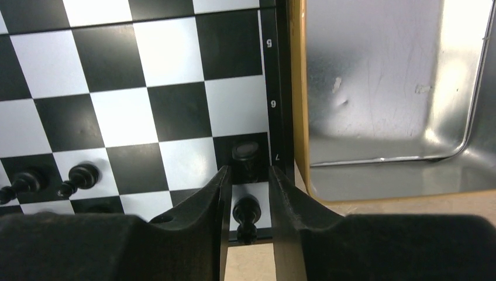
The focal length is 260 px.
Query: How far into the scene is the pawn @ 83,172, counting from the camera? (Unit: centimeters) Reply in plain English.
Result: From where the picture was taken, the pawn @ 83,172 is about 14.6 cm away.
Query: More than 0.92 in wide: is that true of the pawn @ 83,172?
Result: no
